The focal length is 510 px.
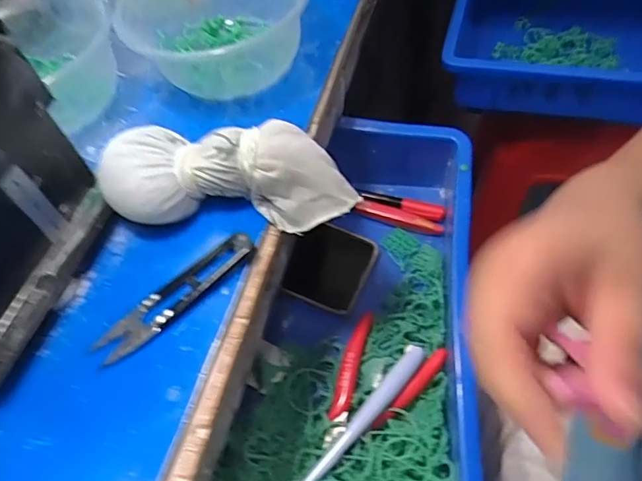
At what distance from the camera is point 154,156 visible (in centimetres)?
30.3

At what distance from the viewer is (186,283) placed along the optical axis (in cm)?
29.3

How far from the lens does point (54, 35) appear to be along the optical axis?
41.7 centimetres

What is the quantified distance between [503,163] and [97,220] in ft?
1.980

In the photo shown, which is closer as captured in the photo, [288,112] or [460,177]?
[288,112]

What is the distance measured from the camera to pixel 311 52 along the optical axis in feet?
1.334

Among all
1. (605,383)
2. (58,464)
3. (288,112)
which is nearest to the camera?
(605,383)

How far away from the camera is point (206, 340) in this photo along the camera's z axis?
278 millimetres

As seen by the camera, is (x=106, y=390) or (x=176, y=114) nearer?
(x=106, y=390)

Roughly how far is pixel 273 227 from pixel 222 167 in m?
0.047

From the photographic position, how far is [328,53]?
400 mm

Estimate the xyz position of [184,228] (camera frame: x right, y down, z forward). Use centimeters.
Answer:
(-8.4, -0.7, 32.0)

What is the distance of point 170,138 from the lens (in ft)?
1.023

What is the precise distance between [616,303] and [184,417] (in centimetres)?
20.0

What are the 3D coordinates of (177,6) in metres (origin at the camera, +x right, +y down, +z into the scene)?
(-0.114, -0.187, 0.415)

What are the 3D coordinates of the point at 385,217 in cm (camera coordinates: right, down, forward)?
(6.1, -2.2, 47.2)

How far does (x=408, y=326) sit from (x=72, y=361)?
246 millimetres

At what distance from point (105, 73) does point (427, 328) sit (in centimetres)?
32.6

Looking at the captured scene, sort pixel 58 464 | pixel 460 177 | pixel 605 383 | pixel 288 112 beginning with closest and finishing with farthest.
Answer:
pixel 605 383 → pixel 58 464 → pixel 288 112 → pixel 460 177

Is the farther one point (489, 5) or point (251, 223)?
point (489, 5)

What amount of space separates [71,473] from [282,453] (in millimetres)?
154

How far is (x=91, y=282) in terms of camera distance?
0.310 m

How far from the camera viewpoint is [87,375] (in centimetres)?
27.4
